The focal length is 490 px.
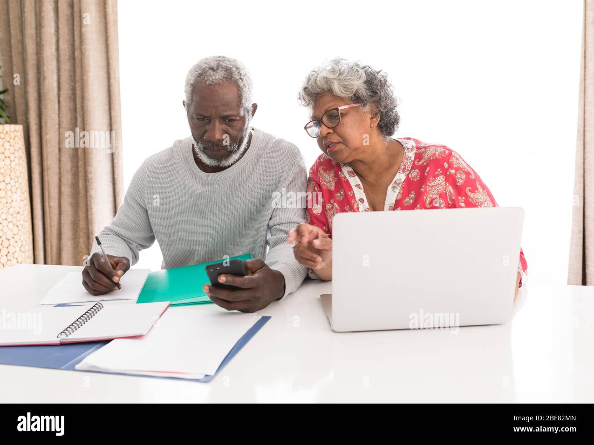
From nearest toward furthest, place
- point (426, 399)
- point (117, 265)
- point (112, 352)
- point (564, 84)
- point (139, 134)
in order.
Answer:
point (426, 399) < point (112, 352) < point (117, 265) < point (564, 84) < point (139, 134)

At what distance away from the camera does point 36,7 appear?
2999 mm

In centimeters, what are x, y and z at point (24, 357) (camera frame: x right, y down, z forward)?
(-54, 27, 96)

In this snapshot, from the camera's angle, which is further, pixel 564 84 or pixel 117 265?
pixel 564 84

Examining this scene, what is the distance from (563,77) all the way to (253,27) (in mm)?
1740

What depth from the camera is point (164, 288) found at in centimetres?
136

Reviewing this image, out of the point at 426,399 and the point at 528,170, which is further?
the point at 528,170

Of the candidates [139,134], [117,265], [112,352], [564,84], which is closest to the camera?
[112,352]

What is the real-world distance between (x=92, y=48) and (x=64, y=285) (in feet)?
6.68

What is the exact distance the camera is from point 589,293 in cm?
131

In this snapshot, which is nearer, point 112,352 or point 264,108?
point 112,352

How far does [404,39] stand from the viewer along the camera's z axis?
2.72 m

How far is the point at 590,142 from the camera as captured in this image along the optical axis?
250cm

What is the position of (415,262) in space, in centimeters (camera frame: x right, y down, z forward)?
(25, 8, 101)

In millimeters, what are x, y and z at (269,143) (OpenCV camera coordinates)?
(-101, -289, 1787)

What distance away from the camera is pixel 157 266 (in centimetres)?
325

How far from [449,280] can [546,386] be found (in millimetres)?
271

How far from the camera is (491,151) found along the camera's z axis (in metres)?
2.70

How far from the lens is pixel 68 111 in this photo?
306 centimetres

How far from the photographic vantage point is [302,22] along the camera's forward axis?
283 cm

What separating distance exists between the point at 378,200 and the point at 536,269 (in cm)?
156

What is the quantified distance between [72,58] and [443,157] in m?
2.49

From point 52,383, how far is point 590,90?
2.67 m
